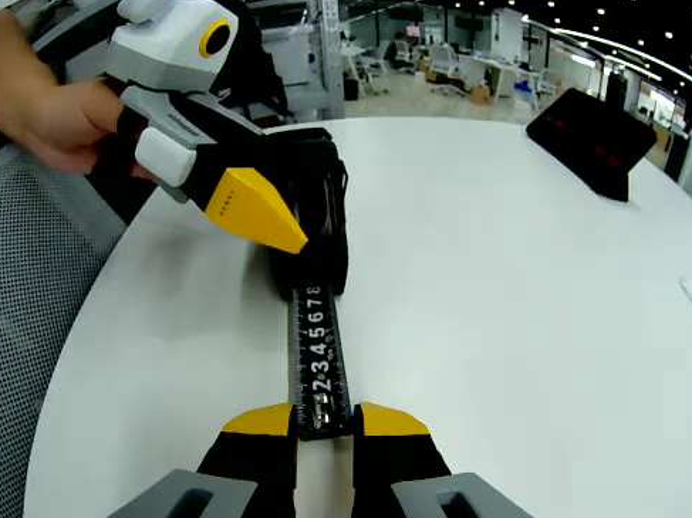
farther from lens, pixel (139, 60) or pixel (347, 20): pixel (347, 20)
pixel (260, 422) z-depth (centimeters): 9
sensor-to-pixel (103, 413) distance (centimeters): 12
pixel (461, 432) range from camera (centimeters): 12
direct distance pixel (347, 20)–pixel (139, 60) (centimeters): 574
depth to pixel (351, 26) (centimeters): 419
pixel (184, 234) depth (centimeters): 25
